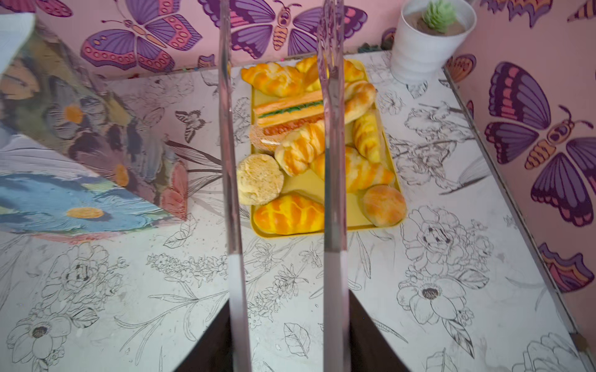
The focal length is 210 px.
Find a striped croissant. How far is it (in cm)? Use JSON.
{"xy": [365, 173], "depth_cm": 35.1}
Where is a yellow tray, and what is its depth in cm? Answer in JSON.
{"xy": [305, 183], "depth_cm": 39.3}
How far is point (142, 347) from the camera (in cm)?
31.4
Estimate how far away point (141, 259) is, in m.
0.363
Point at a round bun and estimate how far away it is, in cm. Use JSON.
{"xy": [259, 176], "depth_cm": 34.5}
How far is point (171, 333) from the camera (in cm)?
31.8
